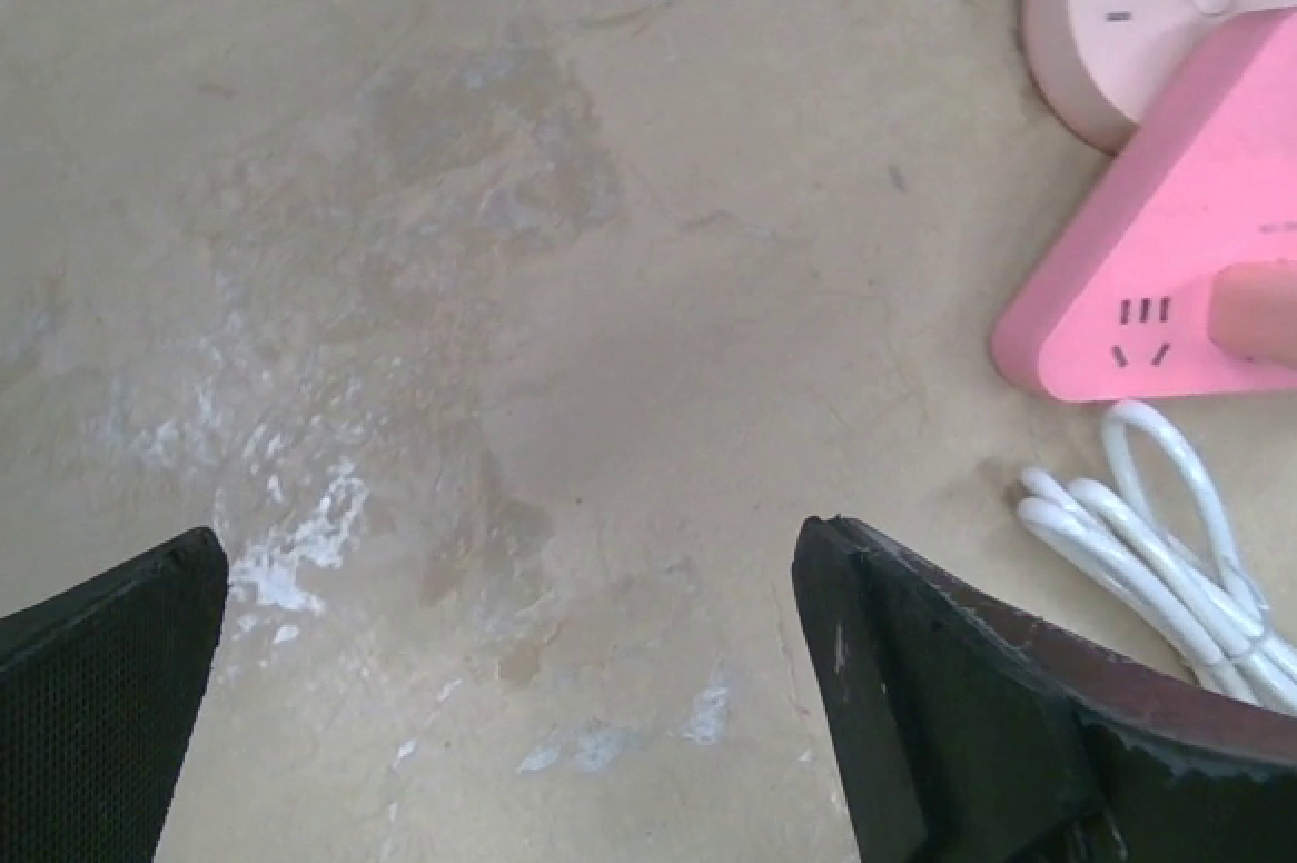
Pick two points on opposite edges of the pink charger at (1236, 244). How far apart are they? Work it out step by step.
True span ≈ 11.3 cm
Endpoints: (1222, 25), (1246, 389)
Span in the image = √((1246 - 1222)² + (389 - 25)²) = 365 px
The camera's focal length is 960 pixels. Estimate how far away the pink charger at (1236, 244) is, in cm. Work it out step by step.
Distance = focal length · true span / span in the image = 960 · 11.3 / 365 = 29.7 cm
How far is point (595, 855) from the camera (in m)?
0.30
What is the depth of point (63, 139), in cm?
32.2
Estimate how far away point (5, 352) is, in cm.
31.1
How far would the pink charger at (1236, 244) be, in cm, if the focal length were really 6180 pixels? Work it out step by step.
Distance = focal length · true span / span in the image = 6180 · 11.3 / 365 = 191.3 cm
